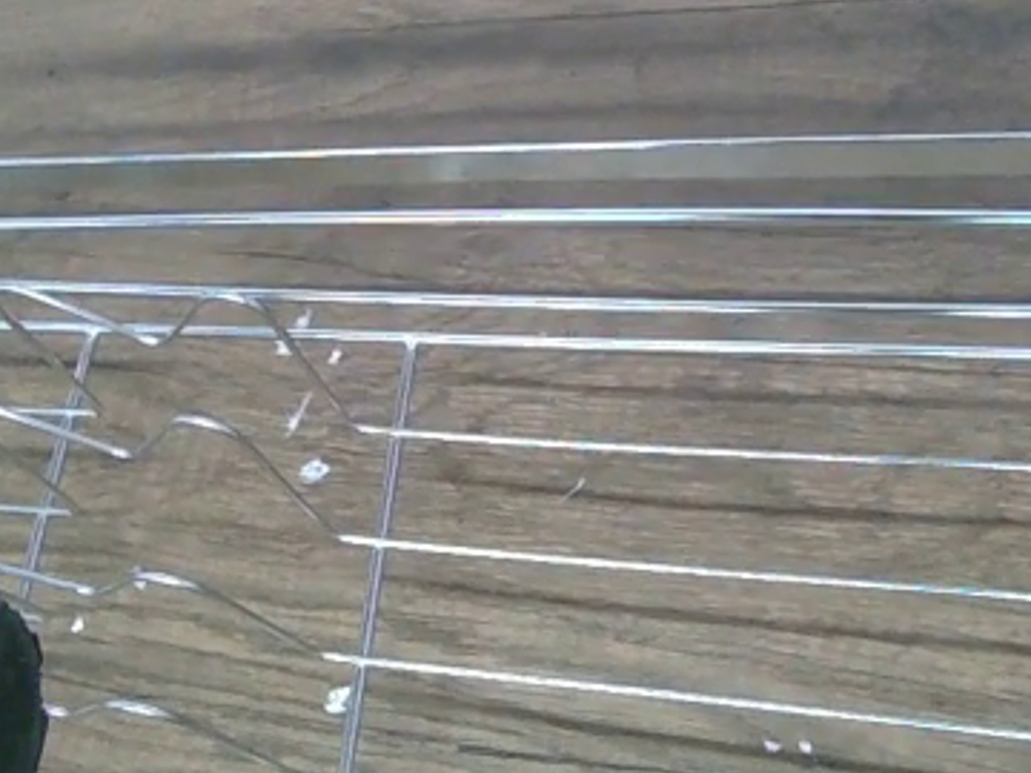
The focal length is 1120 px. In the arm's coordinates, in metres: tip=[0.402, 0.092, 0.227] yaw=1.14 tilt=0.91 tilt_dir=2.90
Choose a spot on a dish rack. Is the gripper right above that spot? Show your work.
Dish rack: at (577, 539)
Spot straight below the gripper: (755, 752)
Gap right in the picture: about -0.045 m
Gap up in the picture: about 0.054 m
Picture right, in the arm's axes = (cos(yaw), sin(yaw)) = (cos(1.14), sin(1.14)) = (0.418, 0.909)
Picture up, in the arm's axes = (-sin(yaw), cos(yaw)) = (-0.909, 0.418)
Move = gap right * picture right + gap up * picture up = -0.045 * (0.418, 0.909) + 0.054 * (-0.909, 0.418) = (-0.068, -0.018) m
Target = tip + move = (0.402, 0.092) + (-0.068, -0.018) = (0.334, 0.074) m
Distance to move = sqrt((-0.068)^2 + (-0.018)^2) = 0.070 m
Lined up (within 0.02 m)? 0.070 >= 0.02, so no
